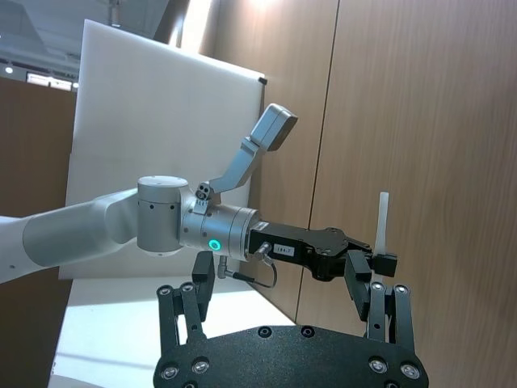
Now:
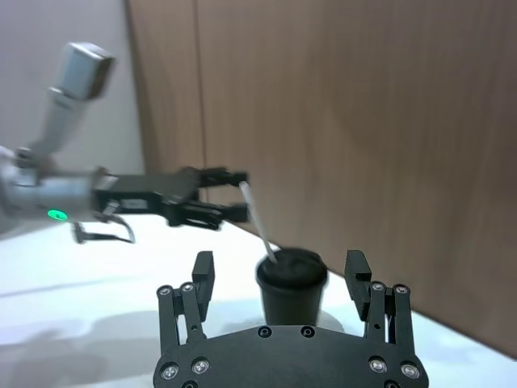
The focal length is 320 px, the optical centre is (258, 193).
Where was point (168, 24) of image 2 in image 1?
[293, 142]
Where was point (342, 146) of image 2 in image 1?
[464, 291]
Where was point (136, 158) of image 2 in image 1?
hidden
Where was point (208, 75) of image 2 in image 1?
[322, 190]
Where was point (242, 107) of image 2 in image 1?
[352, 226]
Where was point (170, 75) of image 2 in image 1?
[286, 183]
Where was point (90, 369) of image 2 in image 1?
out of view
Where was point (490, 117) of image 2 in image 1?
out of view
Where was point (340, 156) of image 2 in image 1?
[460, 301]
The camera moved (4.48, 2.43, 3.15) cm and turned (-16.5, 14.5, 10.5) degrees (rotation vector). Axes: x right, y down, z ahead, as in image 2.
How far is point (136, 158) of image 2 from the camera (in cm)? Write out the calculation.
Match in image 1: hidden, so can't triangulate
Estimated depth ≈ 94.6 cm
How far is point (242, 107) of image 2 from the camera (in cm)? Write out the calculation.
Match in image 1: (352, 226)
Lens distortion: small
With the camera's turn undone = (352, 226) rotated by (16.5, -14.5, -10.5) degrees = (265, 124)
Parallax in x = 265 − 242 = 23 px
Pixels from centre = 265 − 258 = 7 px
Depth = (focal length × move right − pixels from centre × move ahead) ÷ parallax = (320 × 4.48 − 7 × 3.15) ÷ 23 = (1433.6 − 22.05) ÷ 23 = 1411.55 ÷ 23 = 61.4 cm
